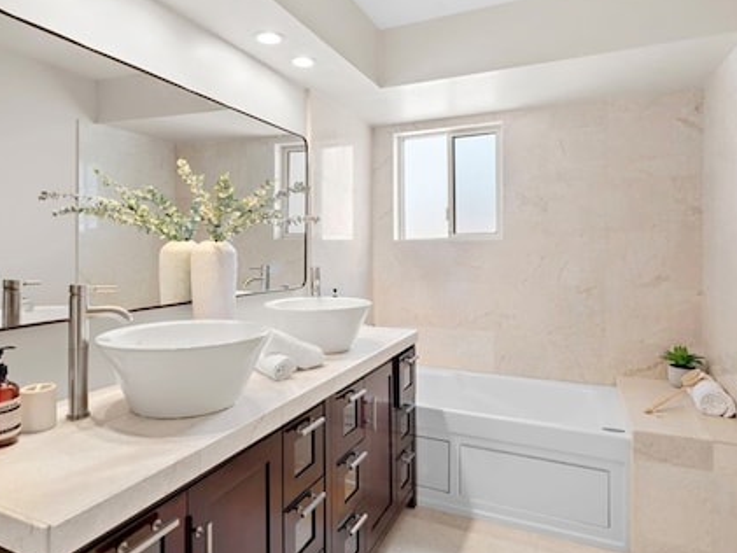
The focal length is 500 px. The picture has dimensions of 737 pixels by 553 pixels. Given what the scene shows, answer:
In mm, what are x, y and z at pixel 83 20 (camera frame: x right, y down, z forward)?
(-847, -761, 1396)

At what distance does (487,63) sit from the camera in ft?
8.08

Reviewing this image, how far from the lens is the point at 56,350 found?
4.46ft

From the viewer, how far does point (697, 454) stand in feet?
6.99

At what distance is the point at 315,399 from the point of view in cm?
158

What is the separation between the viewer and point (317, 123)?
2734mm

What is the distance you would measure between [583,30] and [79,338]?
240cm

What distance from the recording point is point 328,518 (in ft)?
5.58

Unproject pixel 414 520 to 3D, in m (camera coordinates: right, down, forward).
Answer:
(0.22, 1.20, 2.55)

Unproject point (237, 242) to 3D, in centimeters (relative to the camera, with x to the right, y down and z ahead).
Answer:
(-57, -15, 211)

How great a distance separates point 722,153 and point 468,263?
1.49 meters

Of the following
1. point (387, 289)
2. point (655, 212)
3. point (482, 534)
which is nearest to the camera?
point (482, 534)

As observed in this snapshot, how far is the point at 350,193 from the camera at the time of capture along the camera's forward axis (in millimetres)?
3213

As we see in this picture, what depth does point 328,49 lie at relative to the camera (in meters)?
2.15

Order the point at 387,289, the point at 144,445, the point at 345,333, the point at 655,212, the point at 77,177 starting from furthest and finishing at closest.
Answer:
the point at 387,289 → the point at 655,212 → the point at 345,333 → the point at 77,177 → the point at 144,445

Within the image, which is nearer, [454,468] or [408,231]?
[454,468]

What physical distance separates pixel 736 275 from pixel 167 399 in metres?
2.38

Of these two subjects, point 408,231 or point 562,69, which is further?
point 408,231

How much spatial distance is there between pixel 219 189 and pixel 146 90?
0.46 meters

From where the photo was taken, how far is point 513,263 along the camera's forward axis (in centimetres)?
330

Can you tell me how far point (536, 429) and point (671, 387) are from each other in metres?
0.98

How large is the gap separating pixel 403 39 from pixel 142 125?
1588 mm

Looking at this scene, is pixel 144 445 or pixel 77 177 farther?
pixel 77 177
